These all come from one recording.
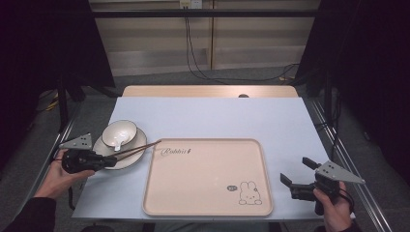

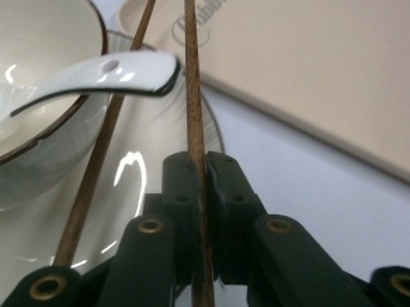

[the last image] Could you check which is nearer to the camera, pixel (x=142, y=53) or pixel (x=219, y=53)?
pixel (x=142, y=53)

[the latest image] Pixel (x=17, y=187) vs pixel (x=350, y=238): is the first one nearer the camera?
yes

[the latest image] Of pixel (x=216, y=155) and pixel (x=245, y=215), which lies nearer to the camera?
pixel (x=245, y=215)

